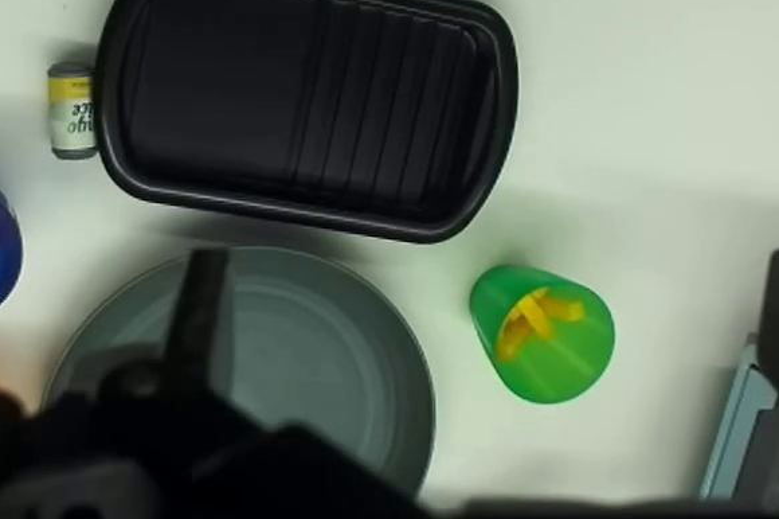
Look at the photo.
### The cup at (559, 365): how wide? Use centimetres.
From the image, the width of the cup at (559, 365) is estimated at 9.5 centimetres.

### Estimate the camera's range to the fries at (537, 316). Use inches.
The fries at (537, 316) sits 23.8 inches from the camera.

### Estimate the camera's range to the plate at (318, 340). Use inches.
The plate at (318, 340) is at a depth of 25.5 inches.

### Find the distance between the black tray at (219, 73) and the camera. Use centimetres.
The distance between the lens and the black tray at (219, 73) is 60.7 centimetres.

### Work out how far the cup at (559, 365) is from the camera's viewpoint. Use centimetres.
Relative to the camera, the cup at (559, 365) sits at a depth of 59.8 centimetres.

